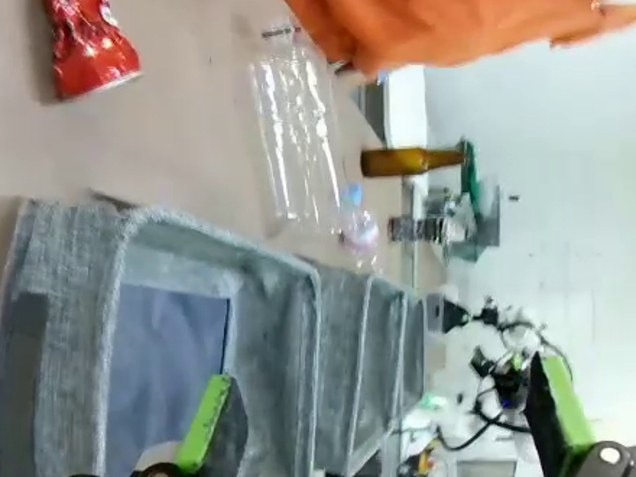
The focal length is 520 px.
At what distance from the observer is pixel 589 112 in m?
3.008

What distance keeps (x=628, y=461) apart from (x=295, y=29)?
64.7 centimetres

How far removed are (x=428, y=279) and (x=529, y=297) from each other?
1220mm

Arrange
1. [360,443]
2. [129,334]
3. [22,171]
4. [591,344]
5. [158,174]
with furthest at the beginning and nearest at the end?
[591,344]
[360,443]
[158,174]
[129,334]
[22,171]

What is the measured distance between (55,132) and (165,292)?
14.9 centimetres

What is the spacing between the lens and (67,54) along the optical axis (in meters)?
0.260

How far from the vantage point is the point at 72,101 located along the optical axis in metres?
0.294

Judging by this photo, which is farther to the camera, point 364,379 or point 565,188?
point 565,188

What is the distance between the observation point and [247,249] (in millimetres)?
342

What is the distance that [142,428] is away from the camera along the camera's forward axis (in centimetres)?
34.6

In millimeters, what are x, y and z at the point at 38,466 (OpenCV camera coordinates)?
(-134, 111, 211)

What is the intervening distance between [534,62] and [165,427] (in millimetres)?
3009

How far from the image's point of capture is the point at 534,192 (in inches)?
133.25

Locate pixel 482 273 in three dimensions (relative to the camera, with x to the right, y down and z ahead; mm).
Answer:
(1103, 237, 3403)

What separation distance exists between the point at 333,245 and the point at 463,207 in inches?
69.84

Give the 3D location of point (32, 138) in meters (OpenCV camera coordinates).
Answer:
(-0.162, -0.058, 0.265)

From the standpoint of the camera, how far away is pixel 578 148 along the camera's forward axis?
336.6 centimetres

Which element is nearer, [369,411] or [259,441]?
[259,441]

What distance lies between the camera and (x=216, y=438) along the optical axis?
0.110m

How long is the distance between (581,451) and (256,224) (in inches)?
17.98

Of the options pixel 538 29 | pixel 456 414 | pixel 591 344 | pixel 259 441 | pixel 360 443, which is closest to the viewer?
pixel 259 441

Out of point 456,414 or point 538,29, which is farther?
point 456,414

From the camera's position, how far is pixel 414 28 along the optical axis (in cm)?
71.2
